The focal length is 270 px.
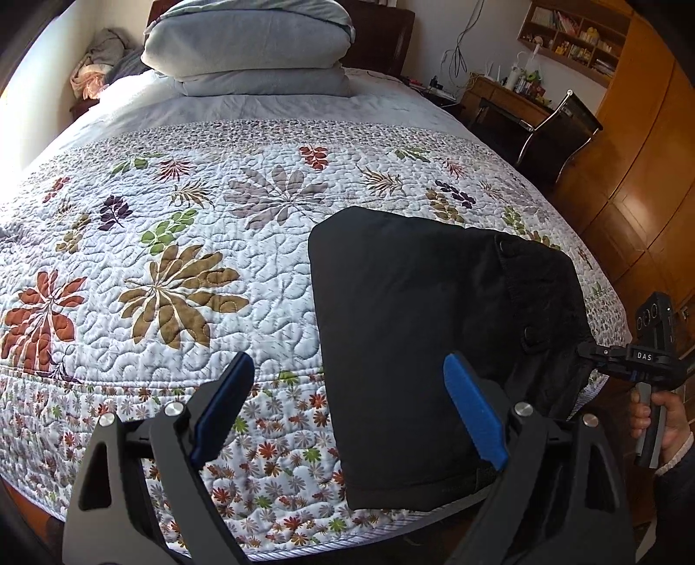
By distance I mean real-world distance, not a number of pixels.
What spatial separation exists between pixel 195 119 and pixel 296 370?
0.75 metres

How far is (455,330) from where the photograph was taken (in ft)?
0.62

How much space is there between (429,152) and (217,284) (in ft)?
1.96

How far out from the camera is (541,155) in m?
1.08

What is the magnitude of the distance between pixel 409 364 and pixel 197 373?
7.09 inches

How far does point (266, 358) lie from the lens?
230mm

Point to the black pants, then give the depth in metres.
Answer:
(403, 330), 0.193 metres

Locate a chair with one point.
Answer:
[560, 130]

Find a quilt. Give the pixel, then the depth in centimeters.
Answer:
(182, 243), 29.1 centimeters

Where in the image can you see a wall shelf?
(573, 34)

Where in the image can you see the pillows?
(247, 52)

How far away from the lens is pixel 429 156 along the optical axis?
58.8 cm

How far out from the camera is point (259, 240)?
1.069 ft

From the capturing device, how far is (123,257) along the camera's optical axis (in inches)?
9.92

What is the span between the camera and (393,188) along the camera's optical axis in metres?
0.46

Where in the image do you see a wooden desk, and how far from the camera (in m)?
(508,101), 1.496 m

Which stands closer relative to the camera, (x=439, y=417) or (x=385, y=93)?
(x=439, y=417)

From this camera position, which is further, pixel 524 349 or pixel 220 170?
pixel 220 170

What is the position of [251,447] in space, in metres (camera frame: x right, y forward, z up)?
(-0.080, 0.180, -0.132)

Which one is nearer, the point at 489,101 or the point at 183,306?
the point at 183,306

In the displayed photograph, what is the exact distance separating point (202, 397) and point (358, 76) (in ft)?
5.42

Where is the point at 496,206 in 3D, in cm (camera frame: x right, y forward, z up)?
(32.1, 50.2, 17.3)

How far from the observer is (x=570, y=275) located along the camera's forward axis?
26.3cm
